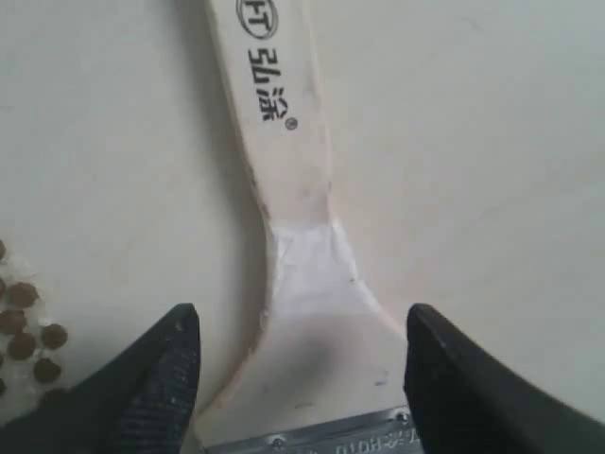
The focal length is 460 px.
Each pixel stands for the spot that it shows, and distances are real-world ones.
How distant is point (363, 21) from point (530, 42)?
0.164 ft

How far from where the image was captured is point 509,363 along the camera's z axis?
162mm

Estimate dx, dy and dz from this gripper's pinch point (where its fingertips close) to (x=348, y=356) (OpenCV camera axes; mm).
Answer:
(13, 13, 26)

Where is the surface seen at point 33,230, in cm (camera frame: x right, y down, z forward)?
(-8.0, 0.6, 14.0)

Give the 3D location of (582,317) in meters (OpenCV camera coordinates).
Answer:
(0.096, 0.037, 0.160)

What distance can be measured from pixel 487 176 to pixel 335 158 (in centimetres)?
4.8

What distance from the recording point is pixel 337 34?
13.3 centimetres

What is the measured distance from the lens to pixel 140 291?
0.147 m

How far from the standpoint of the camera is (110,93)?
13.3 cm

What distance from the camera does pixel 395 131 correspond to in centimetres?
14.0

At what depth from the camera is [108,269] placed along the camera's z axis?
145 mm

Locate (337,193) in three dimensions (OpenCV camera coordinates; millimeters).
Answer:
(11, -5, 143)

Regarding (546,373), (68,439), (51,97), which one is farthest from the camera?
(546,373)

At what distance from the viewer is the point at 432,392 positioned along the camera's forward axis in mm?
100

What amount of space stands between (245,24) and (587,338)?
5.97 inches

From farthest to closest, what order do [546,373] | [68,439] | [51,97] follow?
[546,373] > [51,97] > [68,439]

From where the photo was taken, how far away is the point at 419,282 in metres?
0.152

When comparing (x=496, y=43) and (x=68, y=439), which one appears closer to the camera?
(x=68, y=439)

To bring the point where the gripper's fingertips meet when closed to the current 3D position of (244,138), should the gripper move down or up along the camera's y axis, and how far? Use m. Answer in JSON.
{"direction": "up", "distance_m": 0.053}

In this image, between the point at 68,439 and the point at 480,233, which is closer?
the point at 68,439

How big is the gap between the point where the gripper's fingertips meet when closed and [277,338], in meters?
0.026

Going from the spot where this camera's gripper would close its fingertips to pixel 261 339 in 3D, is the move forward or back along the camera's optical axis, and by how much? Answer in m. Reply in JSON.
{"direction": "forward", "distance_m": 0.024}

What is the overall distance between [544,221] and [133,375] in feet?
0.425

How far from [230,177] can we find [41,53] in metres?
0.061

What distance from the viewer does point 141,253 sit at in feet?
0.473

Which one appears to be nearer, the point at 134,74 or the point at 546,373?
the point at 134,74

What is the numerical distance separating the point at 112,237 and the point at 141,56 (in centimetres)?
5.4
